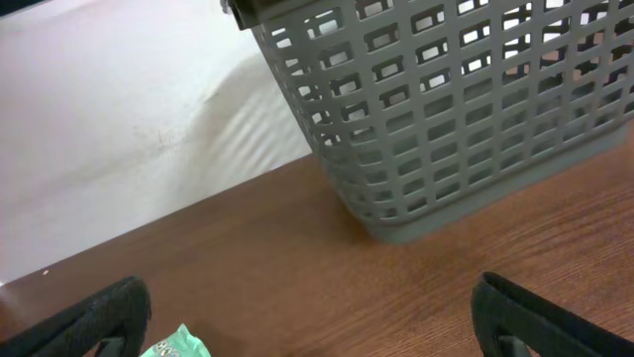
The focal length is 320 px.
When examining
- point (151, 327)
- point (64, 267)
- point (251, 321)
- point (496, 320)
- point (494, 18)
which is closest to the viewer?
point (496, 320)

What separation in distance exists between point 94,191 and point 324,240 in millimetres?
449

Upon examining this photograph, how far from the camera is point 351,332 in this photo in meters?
0.28

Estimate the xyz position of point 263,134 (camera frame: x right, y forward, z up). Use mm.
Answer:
(-102, 593, 83)

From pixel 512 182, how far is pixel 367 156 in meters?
0.18

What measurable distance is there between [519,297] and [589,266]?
9.89 inches

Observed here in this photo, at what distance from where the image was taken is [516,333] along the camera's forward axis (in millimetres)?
77

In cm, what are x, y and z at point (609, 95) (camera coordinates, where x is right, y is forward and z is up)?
(29.1, 31.9, 8.4)

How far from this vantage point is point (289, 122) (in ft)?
1.95

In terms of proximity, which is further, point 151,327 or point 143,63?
point 143,63

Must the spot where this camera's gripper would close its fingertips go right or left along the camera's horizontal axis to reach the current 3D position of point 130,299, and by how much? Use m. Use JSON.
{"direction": "left", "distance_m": 0.049}

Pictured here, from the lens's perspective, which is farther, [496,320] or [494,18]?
[494,18]

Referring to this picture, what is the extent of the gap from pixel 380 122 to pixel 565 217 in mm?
211

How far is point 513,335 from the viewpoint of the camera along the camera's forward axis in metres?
0.08

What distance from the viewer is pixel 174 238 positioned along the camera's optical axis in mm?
533

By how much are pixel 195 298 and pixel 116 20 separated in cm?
42.5

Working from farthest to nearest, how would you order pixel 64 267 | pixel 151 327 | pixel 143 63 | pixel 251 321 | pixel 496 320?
pixel 64 267, pixel 143 63, pixel 151 327, pixel 251 321, pixel 496 320

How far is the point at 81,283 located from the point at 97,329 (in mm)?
565

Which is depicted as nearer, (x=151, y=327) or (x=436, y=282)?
(x=436, y=282)

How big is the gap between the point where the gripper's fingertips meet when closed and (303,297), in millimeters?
253

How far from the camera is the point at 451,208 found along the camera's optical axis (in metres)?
0.33

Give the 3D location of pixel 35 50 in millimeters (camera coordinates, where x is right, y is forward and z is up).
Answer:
(-420, 472, 191)

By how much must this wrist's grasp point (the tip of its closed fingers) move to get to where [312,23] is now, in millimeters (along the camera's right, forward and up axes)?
(-3, 122, 140)

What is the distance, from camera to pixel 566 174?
1.156 ft

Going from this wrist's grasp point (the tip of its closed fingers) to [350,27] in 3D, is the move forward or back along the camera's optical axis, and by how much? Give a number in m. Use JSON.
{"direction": "forward", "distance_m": 0.117}

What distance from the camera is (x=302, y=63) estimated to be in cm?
23.6

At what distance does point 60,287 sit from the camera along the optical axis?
20.67 inches
